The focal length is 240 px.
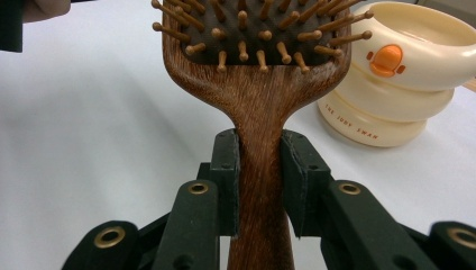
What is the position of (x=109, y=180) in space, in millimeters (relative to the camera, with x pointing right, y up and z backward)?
(-97, -35, -183)

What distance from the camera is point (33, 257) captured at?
0.14 metres

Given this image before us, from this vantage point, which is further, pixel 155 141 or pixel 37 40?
pixel 37 40

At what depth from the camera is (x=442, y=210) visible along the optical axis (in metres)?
0.19

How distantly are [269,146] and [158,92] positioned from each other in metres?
0.20

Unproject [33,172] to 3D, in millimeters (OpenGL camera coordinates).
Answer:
(-153, -29, -182)

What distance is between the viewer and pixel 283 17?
0.300 feet

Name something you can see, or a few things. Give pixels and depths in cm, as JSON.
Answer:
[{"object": "handle", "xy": [258, 168], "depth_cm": 8.9}]

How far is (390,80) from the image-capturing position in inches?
6.97

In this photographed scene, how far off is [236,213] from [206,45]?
0.06m

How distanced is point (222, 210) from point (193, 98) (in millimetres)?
197

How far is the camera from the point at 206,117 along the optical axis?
0.24 meters

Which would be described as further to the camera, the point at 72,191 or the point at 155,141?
the point at 155,141

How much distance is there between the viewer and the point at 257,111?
9.1cm

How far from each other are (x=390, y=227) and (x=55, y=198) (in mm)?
200

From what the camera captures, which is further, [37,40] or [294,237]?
[37,40]

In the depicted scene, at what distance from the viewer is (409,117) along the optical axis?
19.6 centimetres

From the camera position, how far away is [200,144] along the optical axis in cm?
21.4
